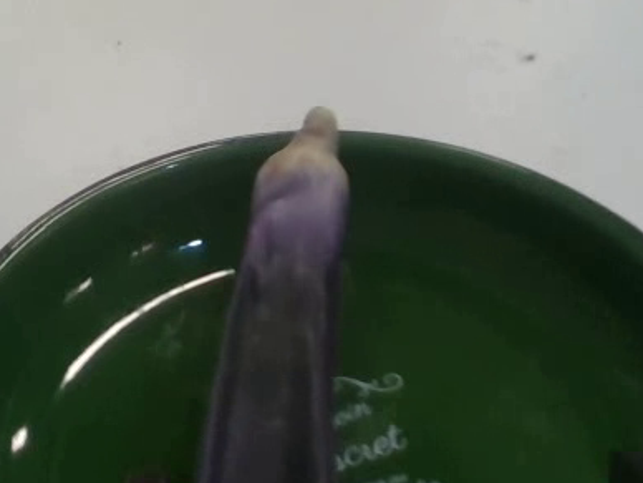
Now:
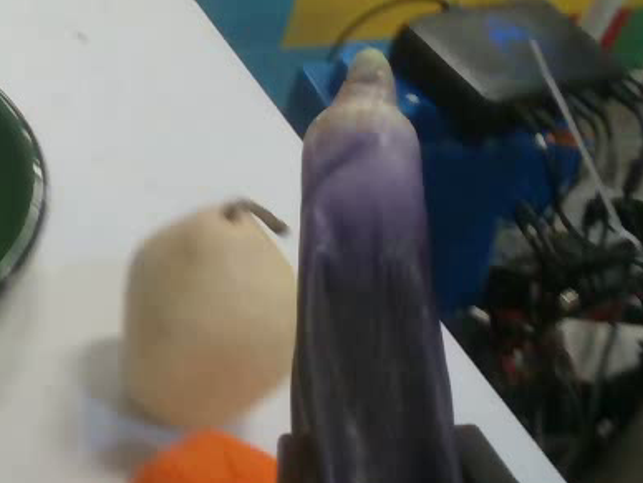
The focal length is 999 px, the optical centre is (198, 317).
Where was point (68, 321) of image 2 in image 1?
out of view
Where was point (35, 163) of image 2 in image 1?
out of view
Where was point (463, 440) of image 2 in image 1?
on the gripper
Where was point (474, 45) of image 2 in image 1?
out of view
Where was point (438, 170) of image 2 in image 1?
out of view
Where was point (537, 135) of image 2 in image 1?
out of view
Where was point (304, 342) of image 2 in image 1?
moved
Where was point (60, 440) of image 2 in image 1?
out of view
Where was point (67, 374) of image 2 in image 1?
out of view
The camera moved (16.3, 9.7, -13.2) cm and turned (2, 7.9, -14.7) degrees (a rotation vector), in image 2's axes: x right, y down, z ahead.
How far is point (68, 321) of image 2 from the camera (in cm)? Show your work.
In image 1: out of view, so can't triangulate
Depth by eye ≈ 41.7 cm
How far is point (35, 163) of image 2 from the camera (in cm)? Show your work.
In image 1: out of view, so can't triangulate
Depth by eye ≈ 42.8 cm
